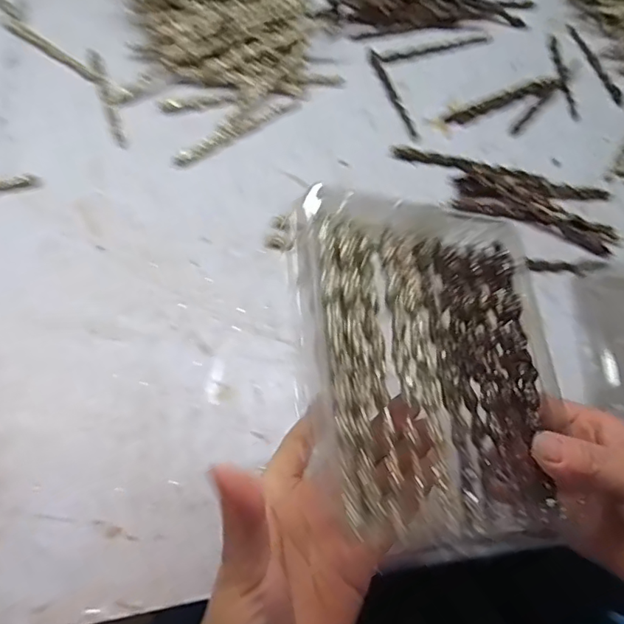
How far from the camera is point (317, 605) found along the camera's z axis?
257 millimetres

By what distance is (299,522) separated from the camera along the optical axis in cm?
27.1

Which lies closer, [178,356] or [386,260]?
[386,260]

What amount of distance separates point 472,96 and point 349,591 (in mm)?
549

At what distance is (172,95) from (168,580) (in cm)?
45.8

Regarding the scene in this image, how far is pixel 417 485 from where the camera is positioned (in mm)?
253

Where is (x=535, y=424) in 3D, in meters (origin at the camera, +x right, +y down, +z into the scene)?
(0.118, 0.059, 0.289)

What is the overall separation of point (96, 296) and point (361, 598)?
304mm

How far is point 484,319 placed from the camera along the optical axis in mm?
309

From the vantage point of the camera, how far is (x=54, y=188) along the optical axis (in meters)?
0.497

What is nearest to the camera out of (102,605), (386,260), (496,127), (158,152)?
(386,260)

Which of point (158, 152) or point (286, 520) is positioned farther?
point (158, 152)

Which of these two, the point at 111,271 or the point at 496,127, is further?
the point at 496,127

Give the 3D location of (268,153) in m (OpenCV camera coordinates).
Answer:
(-0.044, -0.160, 0.554)

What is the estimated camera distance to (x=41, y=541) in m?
0.344

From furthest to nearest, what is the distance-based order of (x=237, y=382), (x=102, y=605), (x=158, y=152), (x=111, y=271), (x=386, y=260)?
(x=158, y=152) > (x=111, y=271) > (x=237, y=382) > (x=102, y=605) > (x=386, y=260)

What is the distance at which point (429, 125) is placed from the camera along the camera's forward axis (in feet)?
1.930

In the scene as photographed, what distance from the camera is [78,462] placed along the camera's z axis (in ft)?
1.211

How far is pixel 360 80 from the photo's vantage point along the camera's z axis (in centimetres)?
61.8

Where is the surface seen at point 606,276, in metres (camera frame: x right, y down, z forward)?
(0.266, -0.032, 0.495)

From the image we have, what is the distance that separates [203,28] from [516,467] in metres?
0.536

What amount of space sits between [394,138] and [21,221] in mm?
365

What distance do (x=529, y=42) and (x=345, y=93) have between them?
0.898 feet
